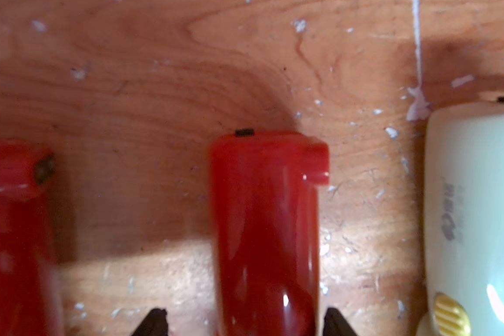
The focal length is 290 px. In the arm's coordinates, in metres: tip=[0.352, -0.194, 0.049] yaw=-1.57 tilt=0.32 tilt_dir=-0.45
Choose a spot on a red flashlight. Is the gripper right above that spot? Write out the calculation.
Red flashlight: at (264, 248)
Going straight down, the gripper lands at: (243, 322)
Error right in the picture ≈ 0.005 m
Error up in the picture ≈ 0.027 m
Picture right, in the arm's axes = (cos(yaw), sin(yaw)) = (cos(-1.57), sin(-1.57)) = (0.001, -1.000)
Picture up, in the arm's axes = (-sin(yaw), cos(yaw)) = (1.000, 0.001)
Move = error right × picture right + error up × picture up = 0.005 × (0.001, -1.000) + 0.027 × (1.000, 0.001) = (0.027, -0.005) m
New position = tip + move = (0.352, -0.194) + (0.027, -0.005) = (0.379, -0.199) m
Length of the move = √(0.027² + (-0.005)²) = 0.027 m
Lined up (within 0.02 m)? 0.027 ≥ 0.02, so no
